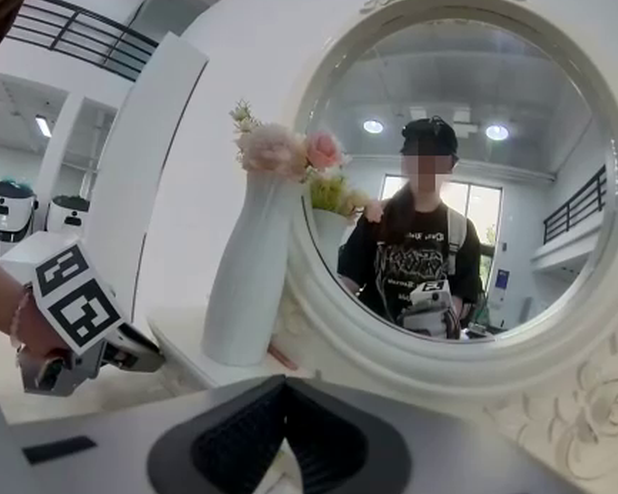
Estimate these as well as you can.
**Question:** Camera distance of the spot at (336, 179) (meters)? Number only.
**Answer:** 0.360

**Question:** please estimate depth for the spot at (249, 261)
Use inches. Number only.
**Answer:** 9.1

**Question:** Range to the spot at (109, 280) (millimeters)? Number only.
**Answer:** 681

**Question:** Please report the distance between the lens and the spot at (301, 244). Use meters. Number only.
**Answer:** 0.293

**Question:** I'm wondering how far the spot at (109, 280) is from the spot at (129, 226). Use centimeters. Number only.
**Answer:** 24.7

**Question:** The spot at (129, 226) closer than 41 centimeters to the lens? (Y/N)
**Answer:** N

